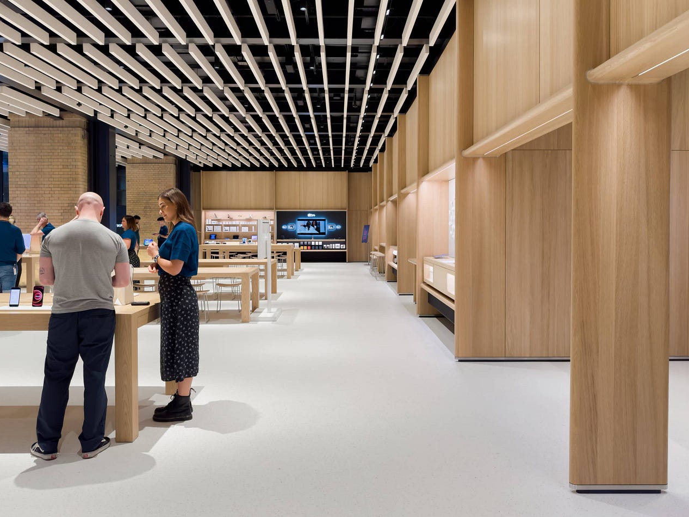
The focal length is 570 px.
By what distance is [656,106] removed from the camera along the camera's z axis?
116 inches

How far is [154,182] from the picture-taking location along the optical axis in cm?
1965

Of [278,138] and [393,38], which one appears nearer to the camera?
[393,38]

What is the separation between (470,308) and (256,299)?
5017 millimetres

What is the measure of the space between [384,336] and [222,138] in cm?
1020

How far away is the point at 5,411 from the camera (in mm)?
4338

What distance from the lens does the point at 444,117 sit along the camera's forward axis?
26.6 feet

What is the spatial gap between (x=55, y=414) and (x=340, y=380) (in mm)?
2566

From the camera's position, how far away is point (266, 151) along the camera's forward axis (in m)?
18.8

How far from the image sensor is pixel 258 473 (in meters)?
3.24

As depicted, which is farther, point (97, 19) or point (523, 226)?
point (97, 19)

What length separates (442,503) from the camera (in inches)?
114

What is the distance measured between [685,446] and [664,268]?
1468 mm

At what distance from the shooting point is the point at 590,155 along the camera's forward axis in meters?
3.02

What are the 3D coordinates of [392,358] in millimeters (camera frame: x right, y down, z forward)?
(532, 1098, 6239)

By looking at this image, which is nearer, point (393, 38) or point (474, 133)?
point (474, 133)

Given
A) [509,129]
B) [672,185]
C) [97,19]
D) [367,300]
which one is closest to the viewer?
[509,129]

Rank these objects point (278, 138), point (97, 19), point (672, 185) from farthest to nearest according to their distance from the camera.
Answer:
point (278, 138)
point (97, 19)
point (672, 185)

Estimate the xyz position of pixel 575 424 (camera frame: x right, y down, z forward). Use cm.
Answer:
(123, 89, 304)

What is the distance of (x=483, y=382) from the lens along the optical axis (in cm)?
524

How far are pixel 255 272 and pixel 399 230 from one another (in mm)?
3839

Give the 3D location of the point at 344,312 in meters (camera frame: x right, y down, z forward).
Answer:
(0.00, 0.92, 9.72)

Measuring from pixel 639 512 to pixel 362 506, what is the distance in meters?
1.37
